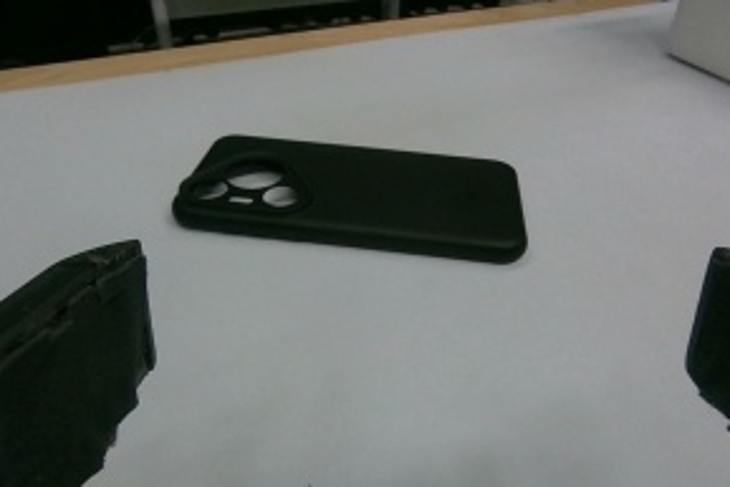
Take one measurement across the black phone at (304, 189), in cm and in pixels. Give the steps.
Physical span ≈ 16.1 cm
Opposite edges: (188, 177), (522, 214)
Apparent span = √((522 - 188)² + (214 - 177)²) = 336 px
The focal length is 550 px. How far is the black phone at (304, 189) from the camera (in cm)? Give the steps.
Depth = focal length · physical span / apparent span = 550 · 16.1 / 336 = 26.4 cm
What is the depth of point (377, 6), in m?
1.87
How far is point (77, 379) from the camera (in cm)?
7.0
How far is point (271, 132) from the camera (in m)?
0.33
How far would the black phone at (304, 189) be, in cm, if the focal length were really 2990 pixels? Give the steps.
Depth = focal length · physical span / apparent span = 2990 · 16.1 / 336 = 143.3 cm
